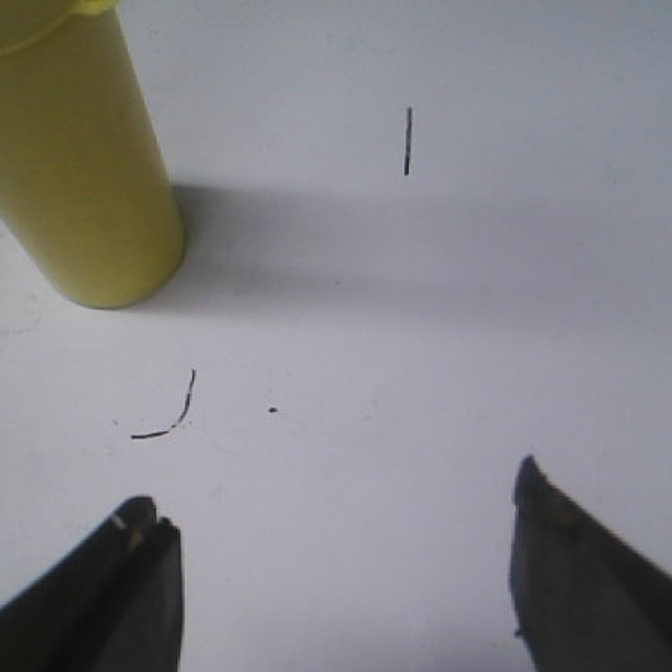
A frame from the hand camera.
distance, fingertips to the yellow bottle at x=23, y=83: 15.1 centimeters
